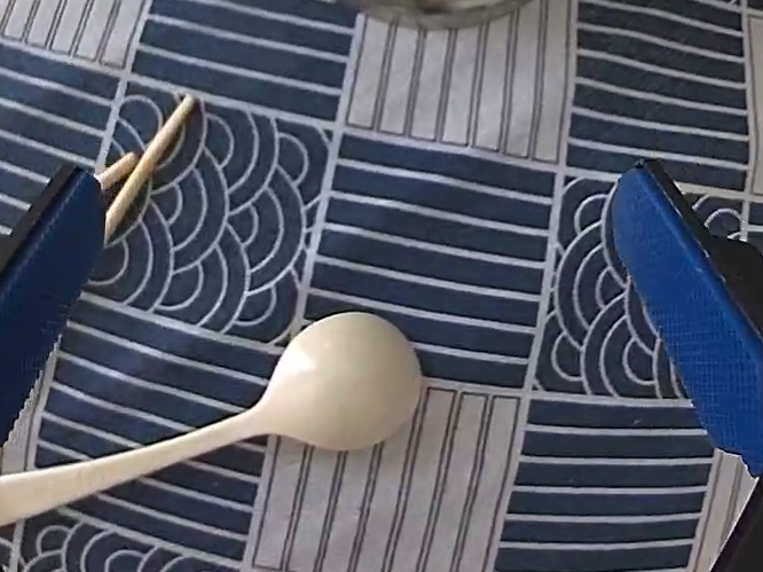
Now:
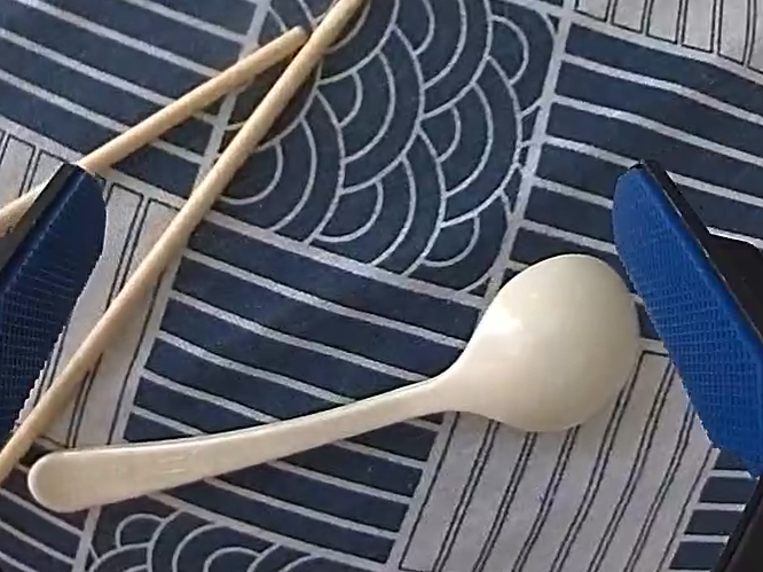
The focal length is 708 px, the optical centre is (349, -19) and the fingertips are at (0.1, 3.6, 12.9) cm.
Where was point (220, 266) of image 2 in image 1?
[91, 331]
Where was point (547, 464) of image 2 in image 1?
[359, 479]
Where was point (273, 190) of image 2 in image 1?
[123, 274]
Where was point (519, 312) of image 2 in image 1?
[314, 356]
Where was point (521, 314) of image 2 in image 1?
[316, 358]
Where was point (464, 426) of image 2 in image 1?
[285, 448]
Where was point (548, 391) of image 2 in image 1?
[347, 417]
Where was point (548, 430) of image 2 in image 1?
[353, 449]
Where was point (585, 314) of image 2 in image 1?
[370, 357]
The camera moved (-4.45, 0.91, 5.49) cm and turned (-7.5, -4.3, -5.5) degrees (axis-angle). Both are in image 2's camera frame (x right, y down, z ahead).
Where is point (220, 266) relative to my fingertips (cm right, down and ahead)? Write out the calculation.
In image 1: (91, 331)
Lens distortion: too large to triangulate
Depth ≈ 15.4 cm
Right of the camera ≈ -3.0 cm
Down from the camera ≈ 6.7 cm
Offset = (right, down, depth) - fingertips = (-3.0, 6.7, 15.4) - (0.1, 3.6, 12.9) = (-3.1, 3.1, 2.5) cm
Between the fingers? no
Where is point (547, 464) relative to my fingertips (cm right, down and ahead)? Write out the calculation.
In image 1: (359, 479)
Lens distortion: too large to triangulate
Depth ≈ 13.7 cm
Right of the camera ≈ 4.8 cm
Down from the camera ≈ 11.7 cm
Offset = (right, down, depth) - fingertips = (4.8, 11.7, 13.7) - (0.1, 3.6, 12.9) = (4.7, 8.1, 0.8) cm
Between the fingers? no
